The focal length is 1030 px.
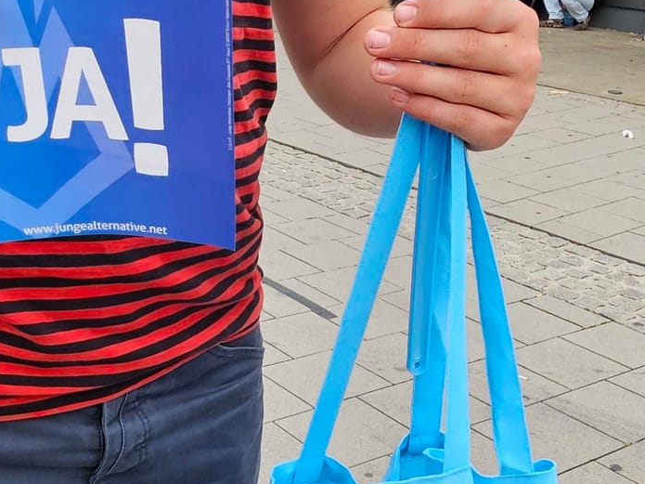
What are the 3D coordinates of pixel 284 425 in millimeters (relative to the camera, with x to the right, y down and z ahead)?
(-124, 596, 3291)

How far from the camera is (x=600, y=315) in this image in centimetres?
430

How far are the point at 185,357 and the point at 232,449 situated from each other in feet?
0.48

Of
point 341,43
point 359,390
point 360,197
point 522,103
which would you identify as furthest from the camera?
point 360,197

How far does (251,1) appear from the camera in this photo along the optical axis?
106 cm

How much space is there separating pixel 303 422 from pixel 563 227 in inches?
99.9

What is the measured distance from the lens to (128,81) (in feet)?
2.85

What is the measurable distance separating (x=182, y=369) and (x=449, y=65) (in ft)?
1.36

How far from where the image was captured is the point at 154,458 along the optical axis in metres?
1.06

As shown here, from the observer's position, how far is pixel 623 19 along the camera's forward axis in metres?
11.8

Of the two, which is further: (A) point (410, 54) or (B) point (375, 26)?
(B) point (375, 26)

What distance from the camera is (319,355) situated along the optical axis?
3.81 meters

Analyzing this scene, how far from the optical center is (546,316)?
4.28 meters

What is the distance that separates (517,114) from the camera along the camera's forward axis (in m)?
1.01

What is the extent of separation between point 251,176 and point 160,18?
11.3 inches

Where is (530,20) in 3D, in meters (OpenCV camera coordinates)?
(0.20, -0.21, 1.01)

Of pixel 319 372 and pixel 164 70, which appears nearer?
pixel 164 70

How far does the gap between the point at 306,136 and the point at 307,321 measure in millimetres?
3494

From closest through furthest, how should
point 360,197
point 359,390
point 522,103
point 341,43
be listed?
point 522,103 → point 341,43 → point 359,390 → point 360,197

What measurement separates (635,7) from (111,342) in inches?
453

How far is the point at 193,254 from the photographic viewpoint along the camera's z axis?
1.05 meters

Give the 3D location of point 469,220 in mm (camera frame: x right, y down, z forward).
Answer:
(162, -22, 1166)

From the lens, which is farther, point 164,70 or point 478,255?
point 478,255
